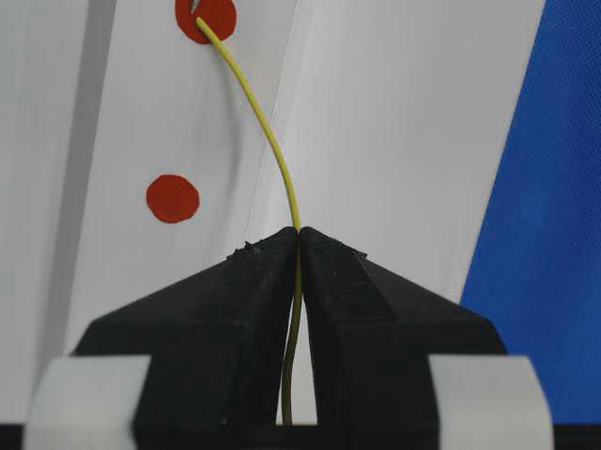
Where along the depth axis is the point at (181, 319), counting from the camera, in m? The point at (181, 319) sits about 0.078 m away.
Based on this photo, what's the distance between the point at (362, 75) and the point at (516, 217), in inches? About 3.3 in.
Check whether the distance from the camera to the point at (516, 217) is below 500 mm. yes
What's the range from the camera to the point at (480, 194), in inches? Depth: 9.1 in.
